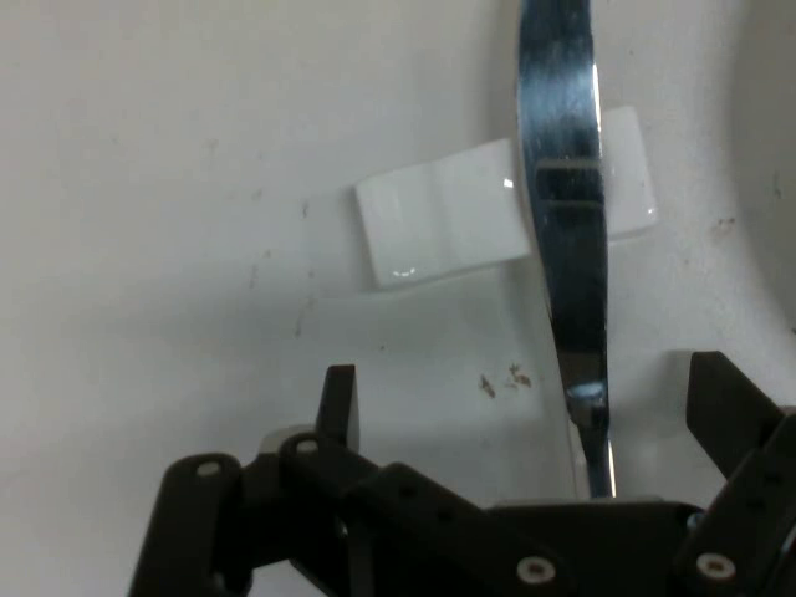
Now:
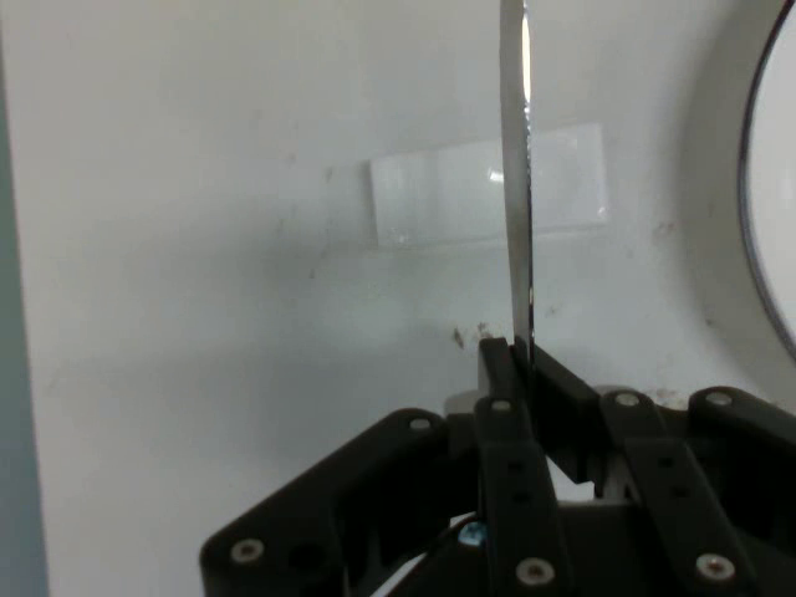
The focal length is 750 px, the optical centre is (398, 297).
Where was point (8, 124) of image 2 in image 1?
out of view
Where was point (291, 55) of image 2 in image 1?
[244, 69]
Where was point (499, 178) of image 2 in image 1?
[515, 186]
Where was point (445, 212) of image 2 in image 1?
[456, 234]
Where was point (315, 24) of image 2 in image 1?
[269, 29]
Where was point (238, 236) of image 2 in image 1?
[202, 294]
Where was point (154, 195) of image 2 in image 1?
[94, 257]
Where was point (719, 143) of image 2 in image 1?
[777, 115]
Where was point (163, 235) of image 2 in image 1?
[109, 304]
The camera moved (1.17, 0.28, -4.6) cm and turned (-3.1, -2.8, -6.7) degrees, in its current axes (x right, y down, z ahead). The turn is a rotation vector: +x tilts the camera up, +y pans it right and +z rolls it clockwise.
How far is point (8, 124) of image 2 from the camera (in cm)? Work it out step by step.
In image 1: out of view, so can't triangulate
Estimated depth ≈ 27.8 cm
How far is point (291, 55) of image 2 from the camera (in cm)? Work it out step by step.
In image 1: (244, 69)
Lens distortion: small
Corrected for the turn = (244, 69) rotated by (3.1, 2.8, 6.7) degrees = (309, 11)
Parallax in y = 11 − 55 = -44 px
Pixels from centre = 11 − 297 = -286 px
Depth = (focal length × move down − pixels from centre × move ahead) / parallax = (750 × 0.28 − (-286) × (-4.6)) / (-44) = (210 − 1315.6) / (-44) = -1105.6 / (-44) = 25.1 cm
